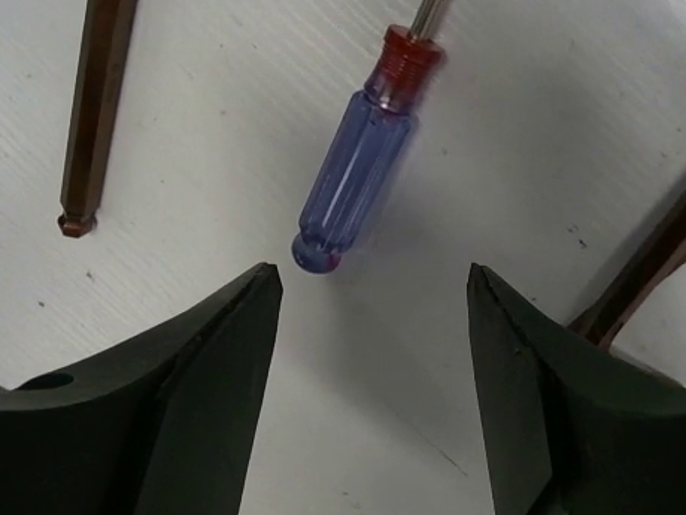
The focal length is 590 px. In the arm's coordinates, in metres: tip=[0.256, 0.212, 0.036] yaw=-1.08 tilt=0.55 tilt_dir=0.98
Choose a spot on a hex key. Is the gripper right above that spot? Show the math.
Hex key: at (106, 41)
Spot straight below the gripper: (401, 235)
Gap right in the image: about -0.087 m
Gap up in the image: about 0.053 m
Image right, in the arm's axes = (cos(yaw), sin(yaw)) = (cos(-1.08), sin(-1.08)) = (0.471, -0.882)
Image up, in the arm's axes = (-sin(yaw), cos(yaw)) = (0.882, 0.471)
Move = gap right * image right + gap up * image up = -0.087 * (0.471, -0.882) + 0.053 * (0.882, 0.471) = (0.006, 0.102) m
Target = tip + move = (0.256, 0.212) + (0.006, 0.102) = (0.262, 0.314) m
Distance to move = sqrt(0.006^2 + 0.102^2) = 0.102 m
Lined up (within 0.02 m)? 0.102 >= 0.02, so no
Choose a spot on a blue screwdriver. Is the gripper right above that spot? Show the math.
Blue screwdriver: at (355, 172)
Spot straight below the gripper: (401, 235)
Gap right in the image: about -0.009 m
Gap up in the image: about 0.023 m
Image right, in the arm's axes = (cos(yaw), sin(yaw)) = (cos(-1.08), sin(-1.08)) = (0.471, -0.882)
Image up, in the arm's axes = (-sin(yaw), cos(yaw)) = (0.882, 0.471)
Move = gap right * image right + gap up * image up = -0.009 * (0.471, -0.882) + 0.023 * (0.882, 0.471) = (0.016, 0.019) m
Target = tip + move = (0.256, 0.212) + (0.016, 0.019) = (0.272, 0.231) m
Distance to move = sqrt(0.016^2 + 0.019^2) = 0.025 m
Lined up (within 0.02 m)? 0.025 >= 0.02, so no
